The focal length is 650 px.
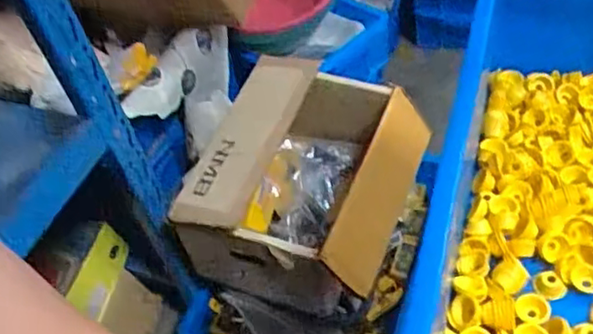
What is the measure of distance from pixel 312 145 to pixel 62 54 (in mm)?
419

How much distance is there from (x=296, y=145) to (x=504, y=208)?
0.498m

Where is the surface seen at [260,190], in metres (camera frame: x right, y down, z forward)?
(-0.051, 0.034, 0.934)

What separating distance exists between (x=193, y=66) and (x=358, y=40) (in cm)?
32.4

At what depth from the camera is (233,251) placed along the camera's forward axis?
88.6cm

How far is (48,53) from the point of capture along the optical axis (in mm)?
728

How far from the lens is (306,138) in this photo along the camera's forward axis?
1.031m

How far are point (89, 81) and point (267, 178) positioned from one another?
0.932ft

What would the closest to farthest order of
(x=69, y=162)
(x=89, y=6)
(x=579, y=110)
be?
1. (x=579, y=110)
2. (x=69, y=162)
3. (x=89, y=6)

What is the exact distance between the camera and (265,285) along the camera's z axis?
3.091 feet

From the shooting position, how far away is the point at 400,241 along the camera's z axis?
108.6 centimetres

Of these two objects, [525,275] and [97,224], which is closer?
[525,275]

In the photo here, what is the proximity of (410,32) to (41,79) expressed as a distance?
106.5 centimetres

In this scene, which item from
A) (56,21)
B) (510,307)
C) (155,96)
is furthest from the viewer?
(155,96)

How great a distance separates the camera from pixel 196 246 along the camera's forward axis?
3.050ft

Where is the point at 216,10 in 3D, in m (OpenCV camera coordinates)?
(-0.119, -0.233, 0.964)

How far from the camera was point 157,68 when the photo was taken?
0.953 metres

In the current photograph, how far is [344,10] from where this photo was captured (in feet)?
3.963

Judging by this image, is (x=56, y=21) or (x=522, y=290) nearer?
(x=522, y=290)

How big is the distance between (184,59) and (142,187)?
218mm

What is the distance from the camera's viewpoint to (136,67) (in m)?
0.935

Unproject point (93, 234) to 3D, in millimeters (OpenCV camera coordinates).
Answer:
(-334, 112, 1065)
